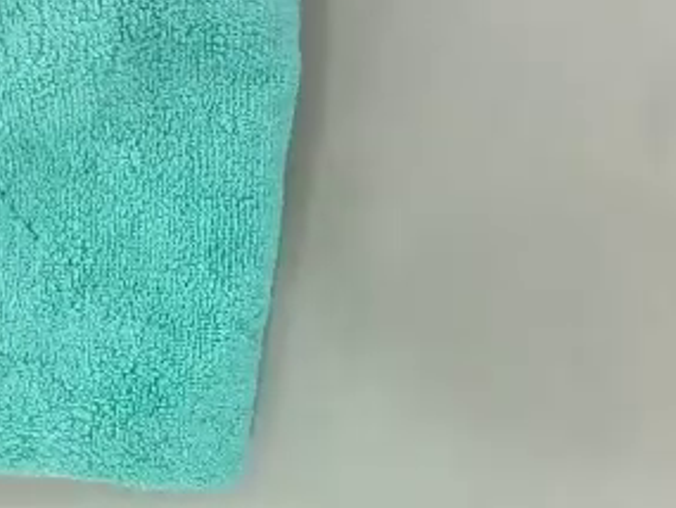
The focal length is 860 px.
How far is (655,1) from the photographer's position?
24.1cm

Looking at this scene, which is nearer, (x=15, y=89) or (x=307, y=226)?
(x=15, y=89)

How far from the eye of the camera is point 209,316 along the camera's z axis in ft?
0.78

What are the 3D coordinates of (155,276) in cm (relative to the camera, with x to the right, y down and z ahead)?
(-5.0, 0.6, 23.5)

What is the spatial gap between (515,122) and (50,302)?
0.14 meters

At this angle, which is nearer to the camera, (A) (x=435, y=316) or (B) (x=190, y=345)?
(B) (x=190, y=345)

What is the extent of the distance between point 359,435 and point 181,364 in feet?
0.22

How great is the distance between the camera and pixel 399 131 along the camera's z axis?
9.85 inches

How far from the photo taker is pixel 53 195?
0.23 m

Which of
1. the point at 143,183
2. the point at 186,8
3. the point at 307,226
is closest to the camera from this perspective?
the point at 186,8

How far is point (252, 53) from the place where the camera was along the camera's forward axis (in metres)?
0.22

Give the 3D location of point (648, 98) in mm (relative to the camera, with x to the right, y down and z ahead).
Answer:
(94, -48, 248)

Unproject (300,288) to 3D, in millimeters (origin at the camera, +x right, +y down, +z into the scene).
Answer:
(-11, 10, 260)

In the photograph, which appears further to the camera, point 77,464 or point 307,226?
point 307,226

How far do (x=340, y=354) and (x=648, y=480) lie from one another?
116mm

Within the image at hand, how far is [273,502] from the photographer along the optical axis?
276mm

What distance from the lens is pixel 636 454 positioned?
0.897 ft

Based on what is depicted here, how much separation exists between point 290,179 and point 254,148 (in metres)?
0.03

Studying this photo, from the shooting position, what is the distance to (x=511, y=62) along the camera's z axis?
0.25 meters

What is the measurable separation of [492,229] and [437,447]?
73 mm

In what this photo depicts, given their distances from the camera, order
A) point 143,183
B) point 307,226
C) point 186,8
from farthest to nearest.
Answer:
point 307,226, point 143,183, point 186,8

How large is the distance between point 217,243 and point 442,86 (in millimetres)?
79

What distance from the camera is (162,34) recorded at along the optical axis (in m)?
0.21
